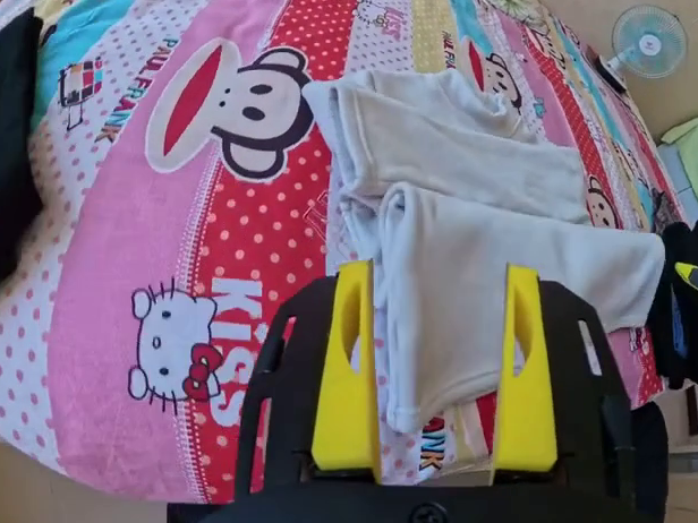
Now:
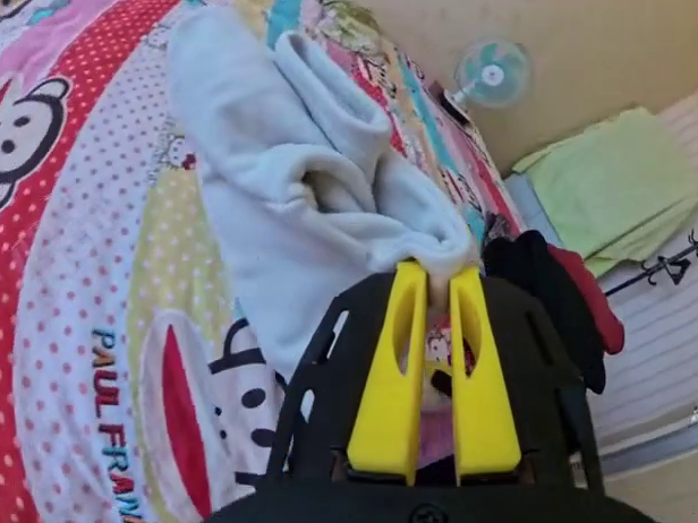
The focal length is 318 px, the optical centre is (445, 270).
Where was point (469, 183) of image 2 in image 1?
[636, 158]
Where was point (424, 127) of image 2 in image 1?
[593, 98]
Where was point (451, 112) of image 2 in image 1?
[609, 80]
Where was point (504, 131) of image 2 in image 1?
[661, 101]
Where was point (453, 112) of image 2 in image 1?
[611, 80]
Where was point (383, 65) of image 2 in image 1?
[548, 34]
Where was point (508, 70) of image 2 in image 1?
[664, 40]
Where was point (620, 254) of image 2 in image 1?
out of view
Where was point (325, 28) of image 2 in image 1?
out of view
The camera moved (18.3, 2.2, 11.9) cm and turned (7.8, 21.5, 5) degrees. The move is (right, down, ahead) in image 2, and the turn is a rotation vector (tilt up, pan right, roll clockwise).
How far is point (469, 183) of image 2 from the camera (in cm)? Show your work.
In image 1: (636, 158)
Lens distortion: too large to triangulate
Depth by eye: about 134.6 cm
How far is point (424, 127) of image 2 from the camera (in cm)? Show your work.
In image 1: (593, 98)
Lens distortion: too large to triangulate
Depth by eye: about 129.2 cm
